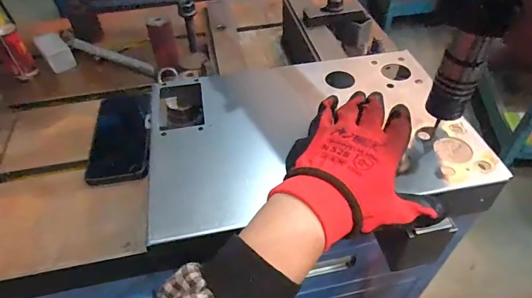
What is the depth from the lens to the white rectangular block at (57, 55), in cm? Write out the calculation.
Opposite edges: (44, 34), (68, 70)
True span across the view ≈ 8.0 cm
Span in pixels = sqrt((68 - 44)^2 + (70 - 34)^2) = 43 px
Focal length ≈ 360 px
Distance from the camera = focal length * true span / span in pixels = 360 * 8.0 / 43 = 67.0 cm
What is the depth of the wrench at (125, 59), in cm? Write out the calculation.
Opposite edges: (59, 33), (175, 75)
True span across the view ≈ 22.2 cm
Span in pixels = sqrt((175 - 59)^2 + (75 - 33)^2) = 123 px
Distance from the camera = focal length * true span / span in pixels = 360 * 22.2 / 123 = 65.0 cm
